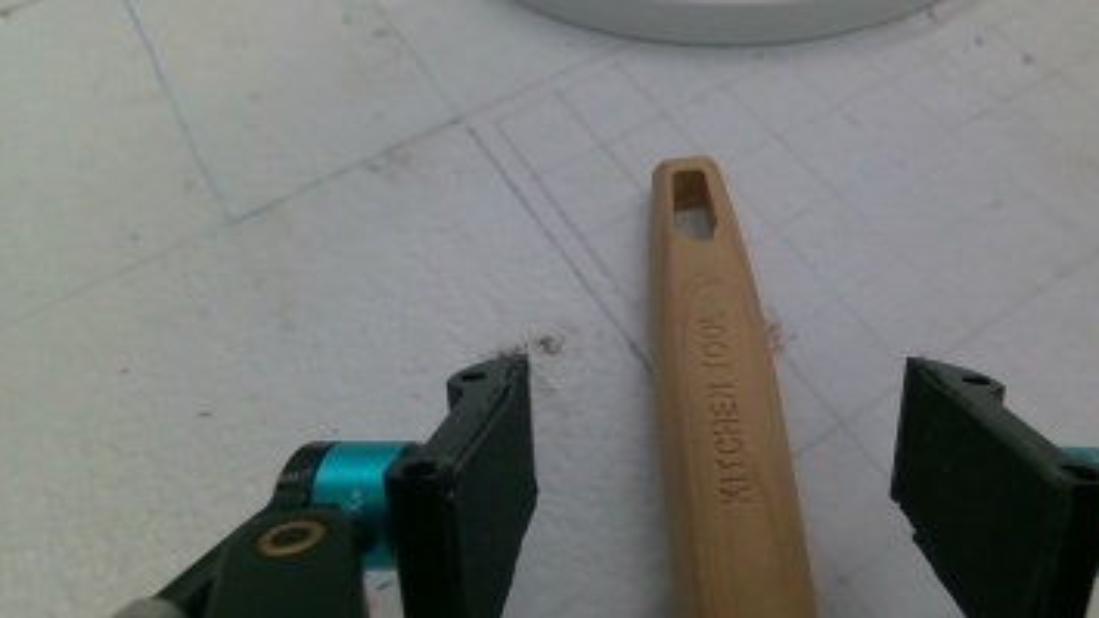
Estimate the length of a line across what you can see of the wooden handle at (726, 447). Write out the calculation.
Real span: about 2.3 cm
Endpoints: (661, 456), (787, 440)
Span in the image = sqrt((787 - 661)^2 + (456 - 440)^2) = 127 px
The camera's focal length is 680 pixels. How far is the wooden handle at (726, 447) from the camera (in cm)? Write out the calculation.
Distance = focal length * real span / span in the image = 680 * 2.3 / 127 = 12.3 cm
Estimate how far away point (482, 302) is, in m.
0.16
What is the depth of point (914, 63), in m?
0.19
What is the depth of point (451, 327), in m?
0.15
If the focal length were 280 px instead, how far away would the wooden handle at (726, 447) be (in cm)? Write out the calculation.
Distance = focal length * real span / span in the image = 280 * 2.3 / 127 = 5.1 cm
